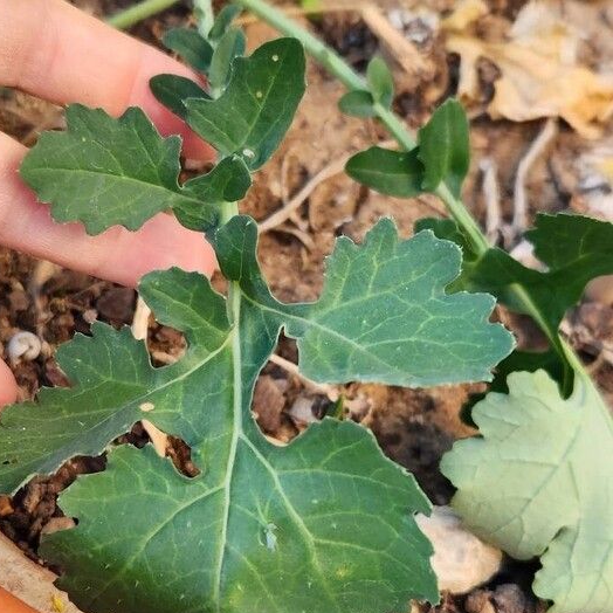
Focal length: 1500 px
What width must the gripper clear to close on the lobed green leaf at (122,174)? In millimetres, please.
Approx. 25 millimetres
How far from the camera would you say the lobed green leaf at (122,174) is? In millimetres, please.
Approx. 319 millimetres
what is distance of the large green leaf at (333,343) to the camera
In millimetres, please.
Approx. 303 millimetres
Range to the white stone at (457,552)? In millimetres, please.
Approx. 339 millimetres
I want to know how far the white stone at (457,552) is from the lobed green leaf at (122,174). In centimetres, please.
Approx. 11.3 centimetres
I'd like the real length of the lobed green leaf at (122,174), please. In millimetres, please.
Approx. 46 millimetres
